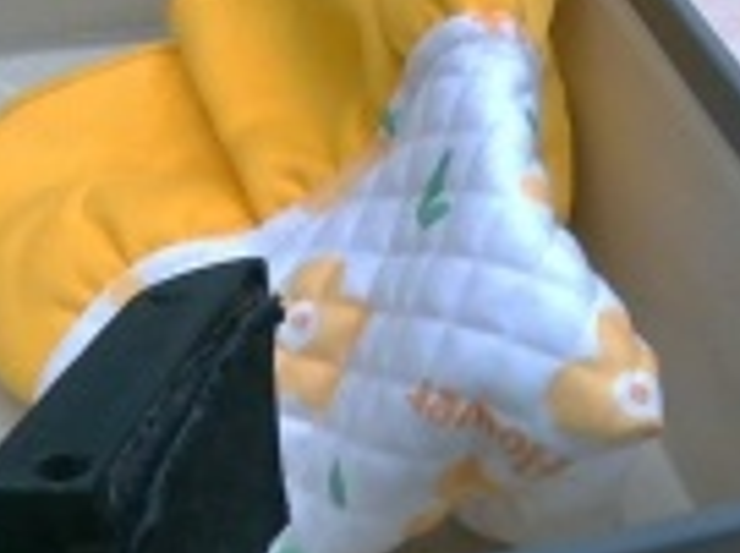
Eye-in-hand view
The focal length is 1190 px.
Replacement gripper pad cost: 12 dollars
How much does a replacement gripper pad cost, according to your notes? 12 dollars
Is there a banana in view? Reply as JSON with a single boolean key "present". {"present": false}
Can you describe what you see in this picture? A white quilted fabric item with a flower print lies against some yellow fabric inside a box-like container, with a black gripper part in the lower left.
Is point [320, 24] at a shallower depth than point [397, 249]? (Y/N) N
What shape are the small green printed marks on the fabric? They are narrow and pointed, like small leaves.
